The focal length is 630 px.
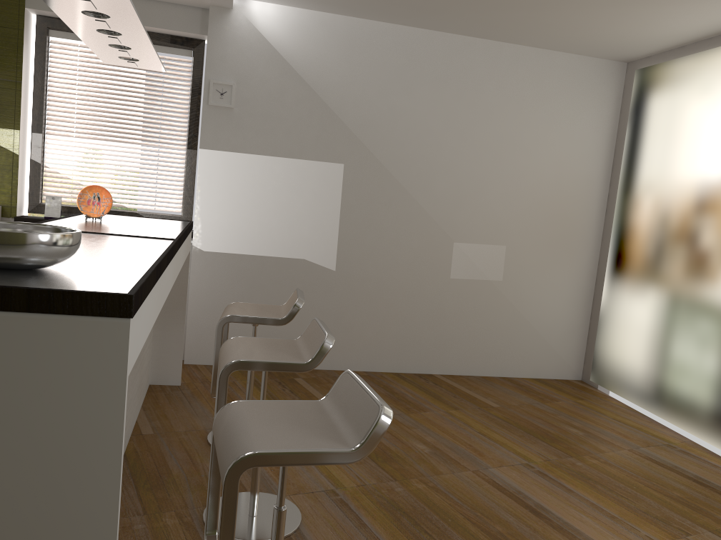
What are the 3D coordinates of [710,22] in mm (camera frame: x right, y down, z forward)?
(2264, -1601, 4104)

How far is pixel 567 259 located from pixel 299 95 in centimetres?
264

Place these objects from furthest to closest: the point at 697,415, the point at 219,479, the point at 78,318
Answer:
the point at 697,415, the point at 219,479, the point at 78,318

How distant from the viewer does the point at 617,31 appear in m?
4.49

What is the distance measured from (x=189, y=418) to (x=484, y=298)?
8.77ft

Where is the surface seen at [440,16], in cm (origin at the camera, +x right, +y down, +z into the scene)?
(58, -183, 457)

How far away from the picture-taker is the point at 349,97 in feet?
16.0

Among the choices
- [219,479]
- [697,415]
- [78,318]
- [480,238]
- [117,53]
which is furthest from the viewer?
[480,238]

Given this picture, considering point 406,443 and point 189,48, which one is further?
point 189,48

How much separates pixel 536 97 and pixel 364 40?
149cm

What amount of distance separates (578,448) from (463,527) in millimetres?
1443

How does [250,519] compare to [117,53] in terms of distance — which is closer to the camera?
[250,519]

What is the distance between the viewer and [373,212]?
5.03 m

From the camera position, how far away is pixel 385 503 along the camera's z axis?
2953mm

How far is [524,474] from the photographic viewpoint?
3.45m

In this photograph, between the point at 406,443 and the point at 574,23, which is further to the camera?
the point at 574,23

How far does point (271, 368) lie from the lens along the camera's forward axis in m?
2.44

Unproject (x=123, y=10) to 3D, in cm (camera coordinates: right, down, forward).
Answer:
(-86, -94, 230)

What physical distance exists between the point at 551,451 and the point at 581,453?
0.19 meters

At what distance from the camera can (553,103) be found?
206 inches

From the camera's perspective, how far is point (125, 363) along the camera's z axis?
1.42 metres

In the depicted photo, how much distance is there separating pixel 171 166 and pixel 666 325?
12.8ft

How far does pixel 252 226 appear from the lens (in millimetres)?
4849
